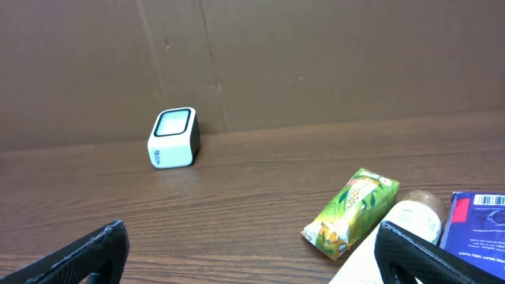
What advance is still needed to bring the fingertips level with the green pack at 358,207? About 0.158 metres
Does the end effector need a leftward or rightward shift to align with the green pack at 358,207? Right
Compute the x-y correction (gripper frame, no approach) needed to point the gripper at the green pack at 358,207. 0.120 metres right; 0.116 metres down
